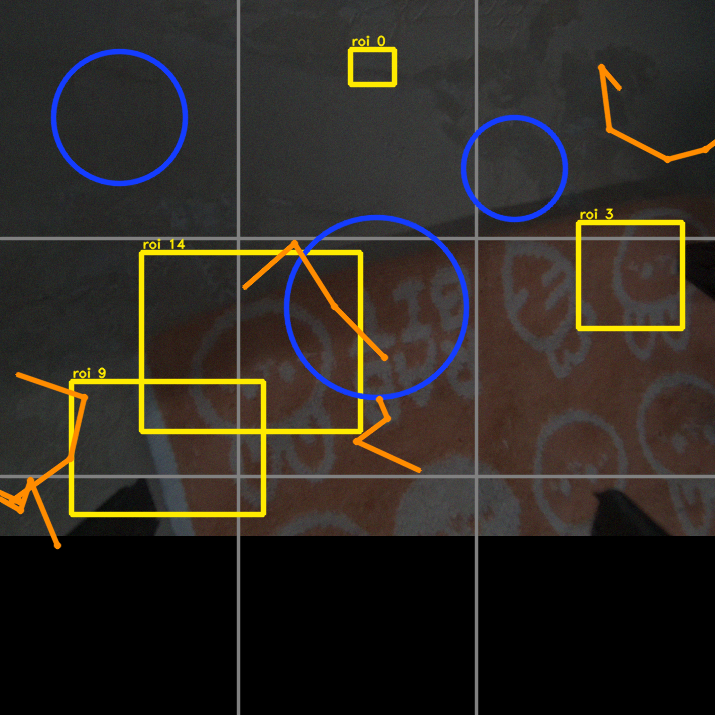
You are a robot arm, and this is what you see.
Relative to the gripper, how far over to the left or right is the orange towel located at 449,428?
3 cm right or so.
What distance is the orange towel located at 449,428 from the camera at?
Approximately 19 cm.
